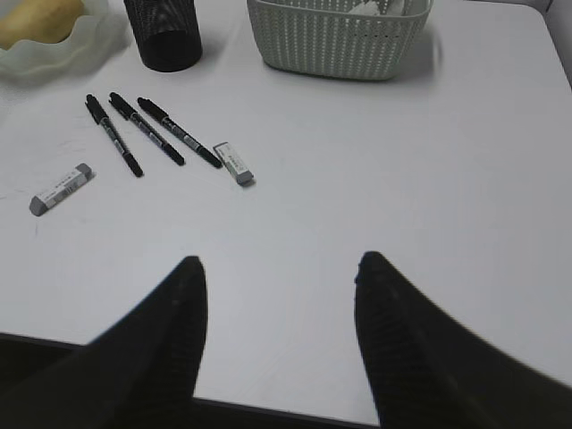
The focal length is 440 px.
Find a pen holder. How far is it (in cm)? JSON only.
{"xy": [163, 30], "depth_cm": 47.6}
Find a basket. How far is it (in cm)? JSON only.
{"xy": [335, 37], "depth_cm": 45.5}
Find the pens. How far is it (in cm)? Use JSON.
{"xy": [147, 133], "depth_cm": 44.5}
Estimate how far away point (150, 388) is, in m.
0.074
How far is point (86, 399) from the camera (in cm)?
6.0
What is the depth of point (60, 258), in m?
0.367
